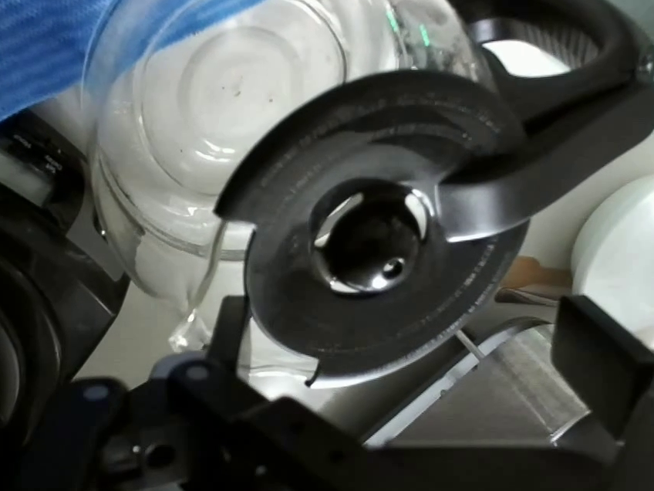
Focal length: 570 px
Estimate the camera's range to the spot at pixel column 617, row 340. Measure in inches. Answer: ~5.2 in.
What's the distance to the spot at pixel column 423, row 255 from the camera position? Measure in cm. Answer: ~16.7 cm.
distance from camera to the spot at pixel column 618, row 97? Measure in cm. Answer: ~16.8 cm.
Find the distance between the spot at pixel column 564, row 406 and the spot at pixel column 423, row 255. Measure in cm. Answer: ~20.4 cm.
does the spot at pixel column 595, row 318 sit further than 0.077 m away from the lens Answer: Yep.
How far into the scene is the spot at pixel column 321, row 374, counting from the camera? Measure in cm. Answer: ~17.2 cm.
